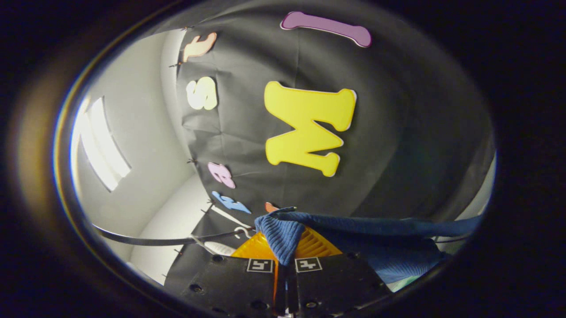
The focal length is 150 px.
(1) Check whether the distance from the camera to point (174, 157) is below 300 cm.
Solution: Yep.
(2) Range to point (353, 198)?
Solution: 51.2 cm.
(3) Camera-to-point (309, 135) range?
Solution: 44.5 cm.
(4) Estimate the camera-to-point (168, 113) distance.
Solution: 138.8 cm.
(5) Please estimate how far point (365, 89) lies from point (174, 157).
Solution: 229.1 cm.
